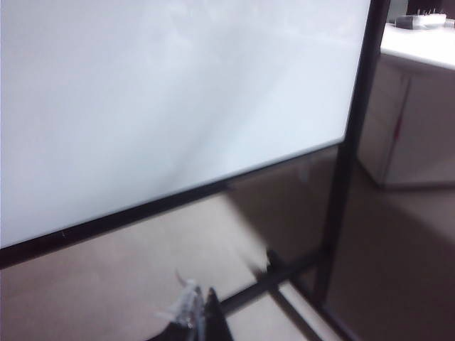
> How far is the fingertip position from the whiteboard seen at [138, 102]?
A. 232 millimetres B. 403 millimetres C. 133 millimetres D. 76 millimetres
B.
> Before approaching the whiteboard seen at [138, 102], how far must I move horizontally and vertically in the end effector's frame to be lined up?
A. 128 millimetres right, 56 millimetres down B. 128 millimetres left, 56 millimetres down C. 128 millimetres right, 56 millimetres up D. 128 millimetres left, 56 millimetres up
B.
